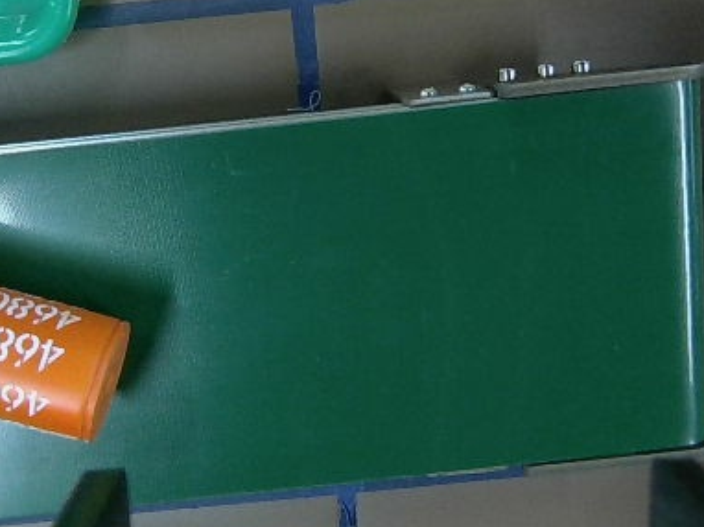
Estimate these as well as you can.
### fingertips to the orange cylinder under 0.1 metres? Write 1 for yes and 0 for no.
0

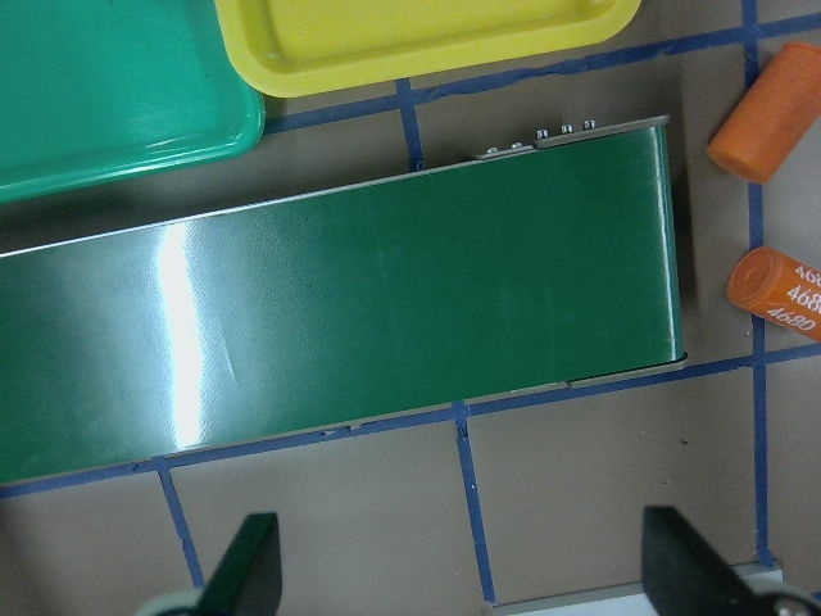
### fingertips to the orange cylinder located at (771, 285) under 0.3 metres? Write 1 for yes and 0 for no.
0

